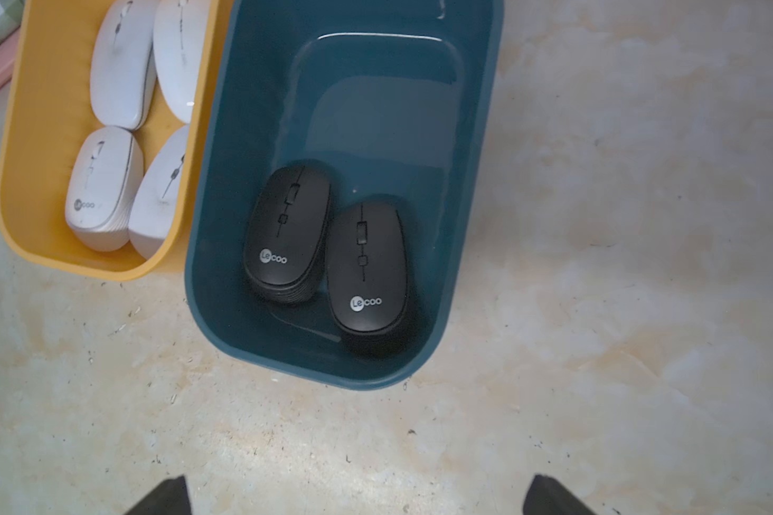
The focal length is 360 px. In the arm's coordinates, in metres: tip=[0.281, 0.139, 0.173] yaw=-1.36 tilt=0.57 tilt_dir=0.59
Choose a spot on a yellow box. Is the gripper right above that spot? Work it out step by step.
Yellow box: at (41, 112)
Spot straight below the gripper: (415, 373)
Offset right in the picture: about -0.273 m
Offset up in the picture: about 0.178 m
Picture right, in the arm's axes = (cos(yaw), sin(yaw)) = (cos(-1.36), sin(-1.36)) = (0.209, -0.978)
Picture up, in the arm's axes = (-sin(yaw), cos(yaw)) = (0.978, 0.209)
Move = offset right * picture right + offset up * picture up = -0.273 * (0.209, -0.978) + 0.178 * (0.978, 0.209) = (0.117, 0.304) m
Goal = tip + move = (0.281, 0.139) + (0.117, 0.304) = (0.398, 0.443) m
Distance to move = sqrt(0.117^2 + 0.304^2) = 0.326 m
Lined up (within 0.02 m)? 0.326 >= 0.02, so no
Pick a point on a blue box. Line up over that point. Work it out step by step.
Blue box: at (217, 194)
Spot straight below the gripper: (415, 373)
Offset right in the picture: about -0.121 m
Offset up in the picture: about 0.110 m
Picture right, in the arm's axes = (cos(yaw), sin(yaw)) = (cos(-1.36), sin(-1.36)) = (0.209, -0.978)
Picture up, in the arm's axes = (-sin(yaw), cos(yaw)) = (0.978, 0.209)
Move = offset right * picture right + offset up * picture up = -0.121 * (0.209, -0.978) + 0.110 * (0.978, 0.209) = (0.082, 0.141) m
Goal = tip + move = (0.281, 0.139) + (0.082, 0.141) = (0.363, 0.280) m
Distance to move = sqrt(0.082^2 + 0.141^2) = 0.163 m
Lined up before the move (within 0.02 m)? 0.163 >= 0.02, so no
